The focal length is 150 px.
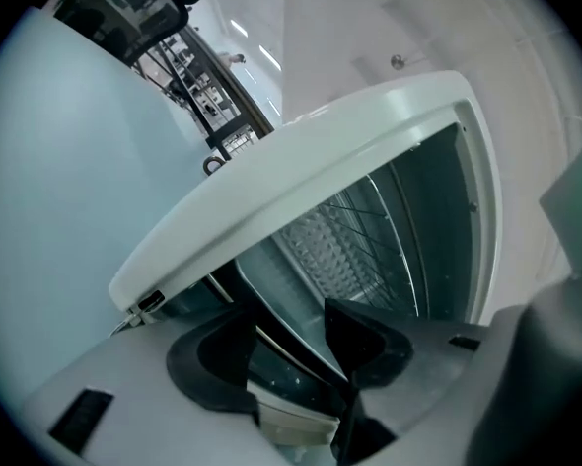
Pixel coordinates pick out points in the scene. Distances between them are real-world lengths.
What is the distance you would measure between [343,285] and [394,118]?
366 mm

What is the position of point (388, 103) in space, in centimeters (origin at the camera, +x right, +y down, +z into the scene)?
(3.4, -4.6, 3.7)

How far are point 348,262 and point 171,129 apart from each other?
0.536m

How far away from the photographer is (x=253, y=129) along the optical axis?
0.559m

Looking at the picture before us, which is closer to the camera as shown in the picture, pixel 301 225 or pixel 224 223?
pixel 224 223

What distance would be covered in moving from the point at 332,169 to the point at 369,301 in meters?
0.403

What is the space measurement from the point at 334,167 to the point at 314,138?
1.1cm

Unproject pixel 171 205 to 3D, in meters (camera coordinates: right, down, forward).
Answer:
(-0.168, -0.037, 0.175)

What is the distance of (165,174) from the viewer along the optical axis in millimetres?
189

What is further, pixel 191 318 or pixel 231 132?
pixel 231 132

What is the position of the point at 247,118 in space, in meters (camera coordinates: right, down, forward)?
(-0.193, -0.495, 0.540)

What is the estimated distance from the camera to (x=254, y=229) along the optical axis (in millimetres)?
52

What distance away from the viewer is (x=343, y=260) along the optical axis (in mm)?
330

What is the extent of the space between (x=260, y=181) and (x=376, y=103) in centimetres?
4.8

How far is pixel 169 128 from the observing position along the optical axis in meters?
0.252

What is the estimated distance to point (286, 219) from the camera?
0.199ft

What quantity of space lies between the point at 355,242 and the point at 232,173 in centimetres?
32.1

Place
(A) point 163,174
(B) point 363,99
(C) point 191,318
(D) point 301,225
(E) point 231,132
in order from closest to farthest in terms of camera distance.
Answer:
(B) point 363,99, (C) point 191,318, (A) point 163,174, (D) point 301,225, (E) point 231,132

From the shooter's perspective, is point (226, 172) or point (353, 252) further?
point (353, 252)

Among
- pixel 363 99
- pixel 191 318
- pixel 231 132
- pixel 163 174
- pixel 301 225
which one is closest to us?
pixel 363 99

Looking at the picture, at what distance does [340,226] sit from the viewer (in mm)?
307

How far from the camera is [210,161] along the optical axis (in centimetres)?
30.3

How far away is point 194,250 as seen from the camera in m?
0.049
